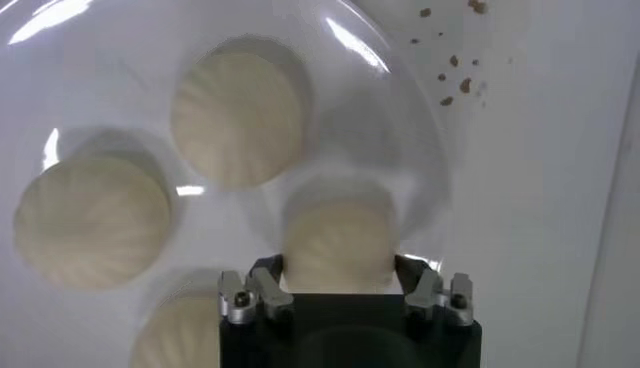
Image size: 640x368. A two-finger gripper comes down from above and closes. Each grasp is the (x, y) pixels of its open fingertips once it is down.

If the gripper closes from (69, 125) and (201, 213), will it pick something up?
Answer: No

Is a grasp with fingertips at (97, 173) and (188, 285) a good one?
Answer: No

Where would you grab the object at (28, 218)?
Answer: [[49, 155], [156, 268]]

